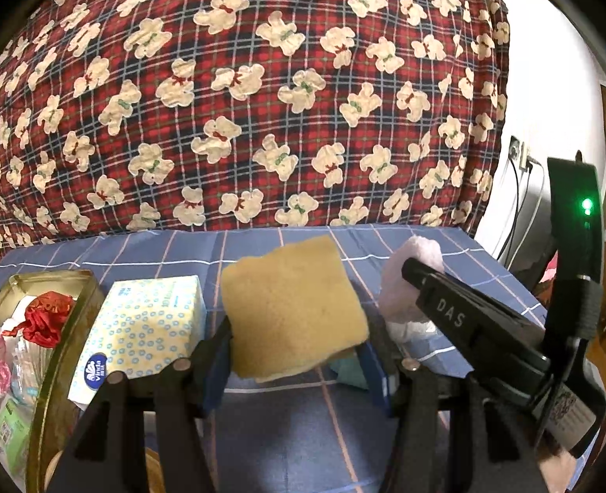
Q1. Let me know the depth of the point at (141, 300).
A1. 15.5 centimeters

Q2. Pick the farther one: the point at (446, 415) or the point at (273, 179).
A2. the point at (273, 179)

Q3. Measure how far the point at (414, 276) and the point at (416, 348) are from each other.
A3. 9.7 centimeters

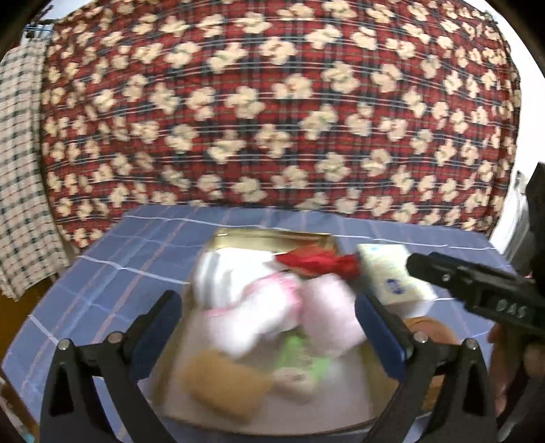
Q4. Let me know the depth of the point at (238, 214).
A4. 48.4 centimeters

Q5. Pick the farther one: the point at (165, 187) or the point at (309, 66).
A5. the point at (165, 187)

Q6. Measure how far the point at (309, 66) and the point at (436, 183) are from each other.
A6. 44.7 centimeters

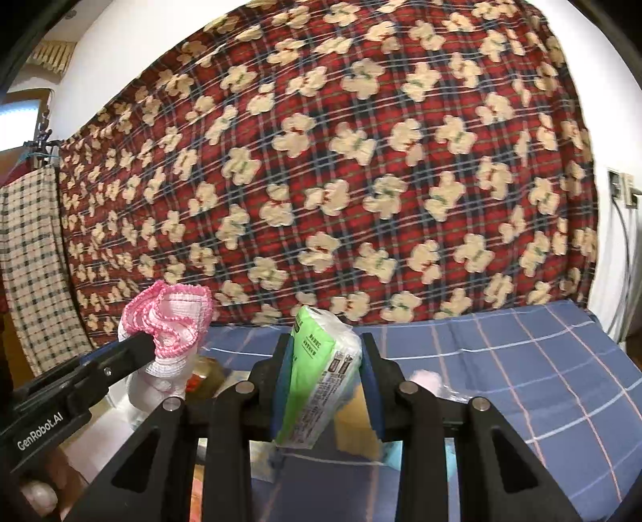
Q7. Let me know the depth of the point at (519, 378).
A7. 23.0 centimeters

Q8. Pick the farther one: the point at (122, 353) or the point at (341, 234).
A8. the point at (341, 234)

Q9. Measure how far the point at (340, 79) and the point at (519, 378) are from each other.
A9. 51.3 centimeters

